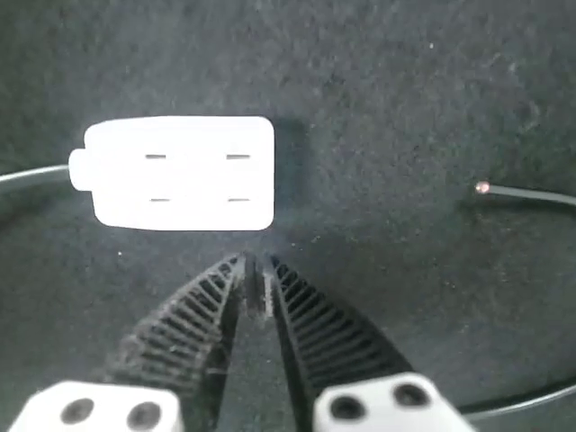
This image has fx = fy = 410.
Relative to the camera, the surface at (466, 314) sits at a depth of 151mm.
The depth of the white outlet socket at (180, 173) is 112mm.
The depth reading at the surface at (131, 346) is 89mm.
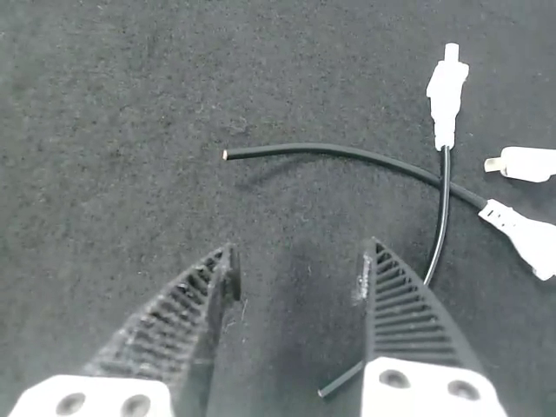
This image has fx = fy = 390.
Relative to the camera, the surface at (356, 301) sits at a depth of 171mm.
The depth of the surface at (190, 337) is 92mm.
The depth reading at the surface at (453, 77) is 192mm.
